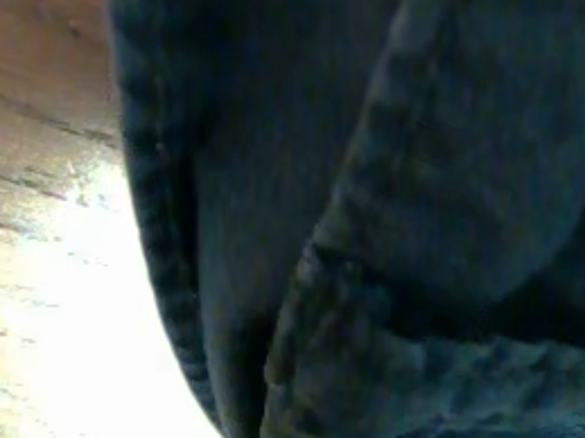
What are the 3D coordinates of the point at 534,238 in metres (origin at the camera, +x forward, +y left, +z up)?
(0.062, -0.021, -0.002)

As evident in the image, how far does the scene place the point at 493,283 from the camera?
6.5 centimetres

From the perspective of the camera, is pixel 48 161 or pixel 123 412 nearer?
pixel 48 161

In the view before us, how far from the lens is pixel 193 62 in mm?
54

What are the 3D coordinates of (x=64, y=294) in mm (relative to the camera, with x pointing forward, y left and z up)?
(71, 22, -7)

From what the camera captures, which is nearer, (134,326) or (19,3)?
(19,3)

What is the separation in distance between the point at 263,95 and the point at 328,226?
0.01 meters

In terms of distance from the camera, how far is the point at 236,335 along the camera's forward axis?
68 millimetres

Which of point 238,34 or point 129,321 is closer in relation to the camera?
point 238,34

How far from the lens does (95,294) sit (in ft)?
0.23

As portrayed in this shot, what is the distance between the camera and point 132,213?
6.4 cm

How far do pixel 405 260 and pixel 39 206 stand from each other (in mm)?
32

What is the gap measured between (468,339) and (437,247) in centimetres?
1.1

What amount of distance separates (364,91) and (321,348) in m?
0.02

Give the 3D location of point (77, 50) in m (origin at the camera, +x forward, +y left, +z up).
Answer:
(0.054, 0.015, 0.012)

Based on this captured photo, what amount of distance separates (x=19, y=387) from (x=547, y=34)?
0.07 metres

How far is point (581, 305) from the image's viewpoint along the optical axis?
67mm

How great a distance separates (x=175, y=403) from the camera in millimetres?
84

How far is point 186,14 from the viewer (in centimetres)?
5.2

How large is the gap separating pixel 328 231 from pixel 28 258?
0.03 metres

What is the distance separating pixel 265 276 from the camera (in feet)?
0.21
